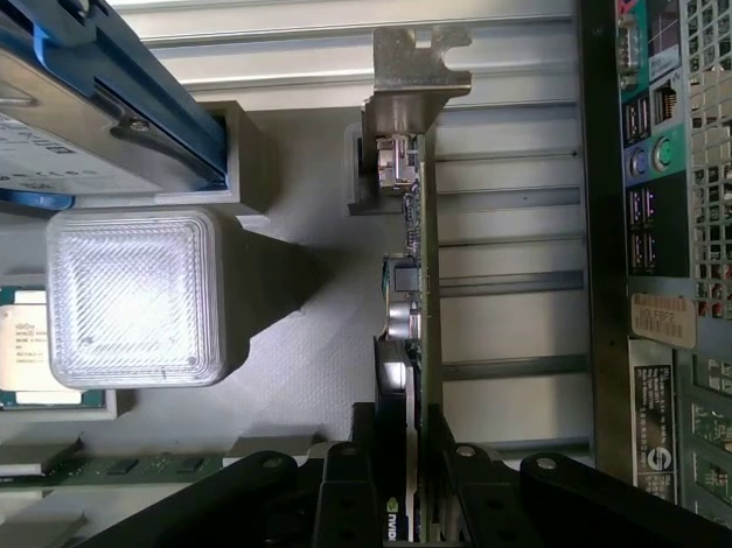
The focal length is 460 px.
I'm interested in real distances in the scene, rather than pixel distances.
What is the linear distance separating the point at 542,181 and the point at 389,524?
15.8cm

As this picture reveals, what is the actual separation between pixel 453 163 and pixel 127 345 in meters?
0.173

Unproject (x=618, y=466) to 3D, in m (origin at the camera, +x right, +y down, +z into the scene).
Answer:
(0.109, 0.083, 0.197)

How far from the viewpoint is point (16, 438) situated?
210mm

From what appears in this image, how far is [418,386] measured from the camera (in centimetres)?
14.4

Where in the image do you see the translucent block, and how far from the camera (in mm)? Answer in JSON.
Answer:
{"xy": [131, 295], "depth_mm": 70}

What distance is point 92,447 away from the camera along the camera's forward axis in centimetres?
21.0

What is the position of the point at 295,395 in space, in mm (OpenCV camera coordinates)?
(-32, 55, 209)

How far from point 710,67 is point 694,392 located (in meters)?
0.123

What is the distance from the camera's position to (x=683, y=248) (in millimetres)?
158

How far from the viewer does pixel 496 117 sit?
0.212 meters

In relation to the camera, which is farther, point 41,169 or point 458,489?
point 41,169

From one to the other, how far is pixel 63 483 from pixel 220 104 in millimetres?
166

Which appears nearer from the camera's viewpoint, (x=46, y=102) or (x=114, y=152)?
(x=46, y=102)

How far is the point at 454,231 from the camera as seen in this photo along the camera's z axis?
0.699 feet

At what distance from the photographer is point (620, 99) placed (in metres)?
0.187

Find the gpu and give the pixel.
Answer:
[425,283]

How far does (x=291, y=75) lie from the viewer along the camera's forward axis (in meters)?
0.213

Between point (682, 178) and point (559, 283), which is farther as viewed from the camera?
point (559, 283)
